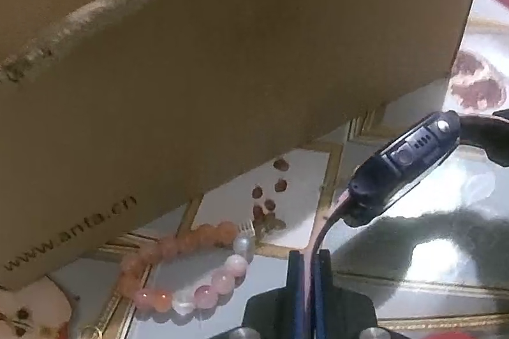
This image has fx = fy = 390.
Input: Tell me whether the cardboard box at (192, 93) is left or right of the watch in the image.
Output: Left
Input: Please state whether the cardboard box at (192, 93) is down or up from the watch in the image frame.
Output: Up
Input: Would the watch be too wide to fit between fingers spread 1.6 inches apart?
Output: No
